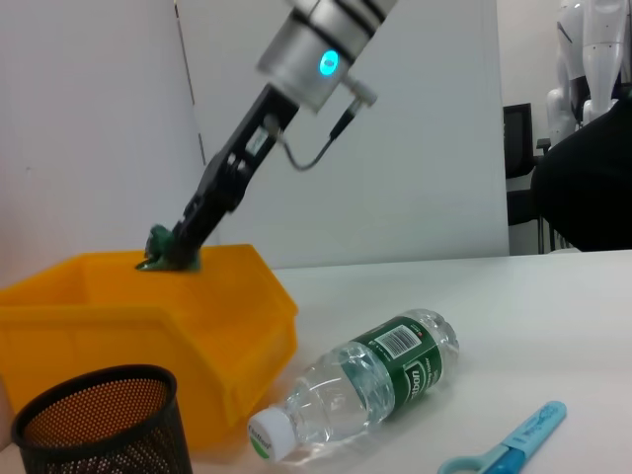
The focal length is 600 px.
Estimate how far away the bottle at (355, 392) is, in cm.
40.9
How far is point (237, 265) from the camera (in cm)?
52.2
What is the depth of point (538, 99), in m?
2.619
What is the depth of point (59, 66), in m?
0.576
